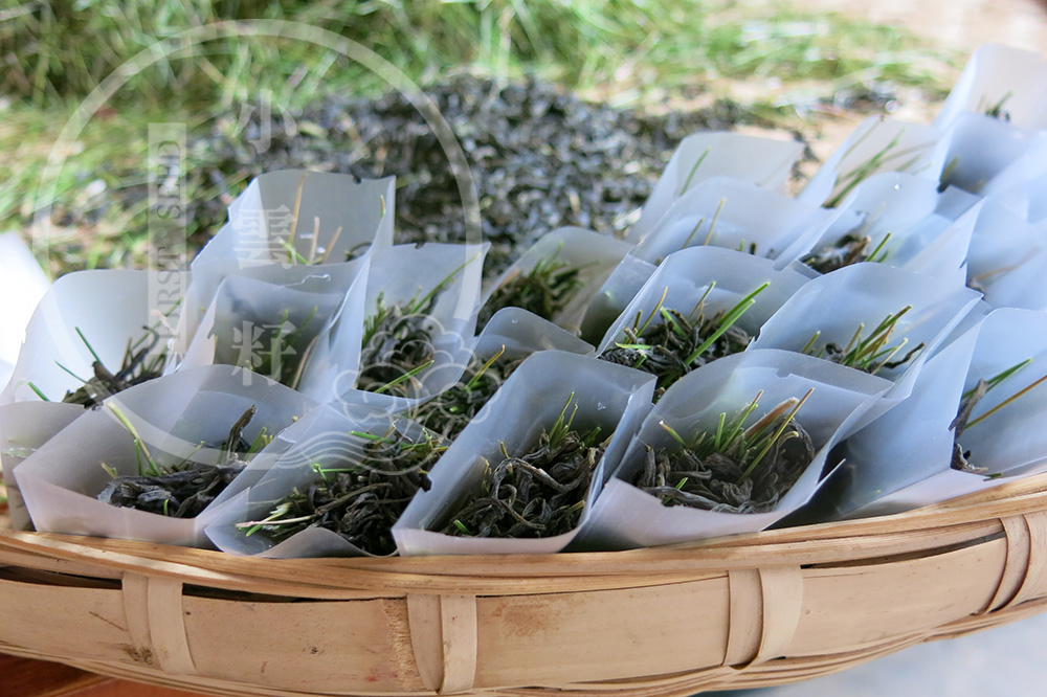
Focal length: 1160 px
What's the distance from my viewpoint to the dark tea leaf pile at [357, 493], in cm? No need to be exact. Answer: 38
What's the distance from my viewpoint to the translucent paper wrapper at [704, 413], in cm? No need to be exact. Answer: 40
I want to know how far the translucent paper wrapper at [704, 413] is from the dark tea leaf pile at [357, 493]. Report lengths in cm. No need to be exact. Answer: 12
